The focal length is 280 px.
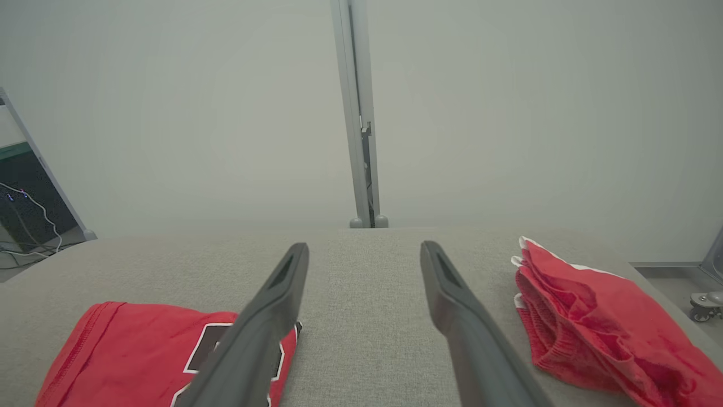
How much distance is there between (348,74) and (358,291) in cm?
53.6

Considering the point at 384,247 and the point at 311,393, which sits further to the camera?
the point at 384,247

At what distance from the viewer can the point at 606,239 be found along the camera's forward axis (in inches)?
29.24

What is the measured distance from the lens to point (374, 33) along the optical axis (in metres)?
0.614

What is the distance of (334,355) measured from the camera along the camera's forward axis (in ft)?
0.899

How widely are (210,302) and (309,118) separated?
1.690 feet

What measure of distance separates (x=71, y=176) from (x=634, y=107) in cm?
157.7

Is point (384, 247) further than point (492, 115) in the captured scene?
No

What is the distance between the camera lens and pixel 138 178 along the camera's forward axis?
2.806 ft

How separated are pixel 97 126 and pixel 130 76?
20.6cm

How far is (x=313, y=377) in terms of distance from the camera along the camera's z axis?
0.842ft

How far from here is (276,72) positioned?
67.1 centimetres

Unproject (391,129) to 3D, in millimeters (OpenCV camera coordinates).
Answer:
(79, -240, 703)

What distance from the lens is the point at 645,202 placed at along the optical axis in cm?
68.1

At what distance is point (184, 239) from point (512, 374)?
0.622 m

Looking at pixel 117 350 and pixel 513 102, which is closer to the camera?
pixel 117 350

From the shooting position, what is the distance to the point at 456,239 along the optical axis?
0.449m

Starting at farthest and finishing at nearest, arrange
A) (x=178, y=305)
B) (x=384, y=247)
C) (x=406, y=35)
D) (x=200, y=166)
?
1. (x=200, y=166)
2. (x=406, y=35)
3. (x=384, y=247)
4. (x=178, y=305)

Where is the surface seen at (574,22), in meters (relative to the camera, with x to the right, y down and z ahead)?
(0.438, -0.413, 0.545)

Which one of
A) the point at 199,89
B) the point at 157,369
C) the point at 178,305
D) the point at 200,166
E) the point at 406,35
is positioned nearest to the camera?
the point at 157,369

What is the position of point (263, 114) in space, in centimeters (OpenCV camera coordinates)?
(-24.7, -28.5, 72.0)

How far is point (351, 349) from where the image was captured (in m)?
0.278

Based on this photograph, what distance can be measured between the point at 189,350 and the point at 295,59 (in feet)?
2.130
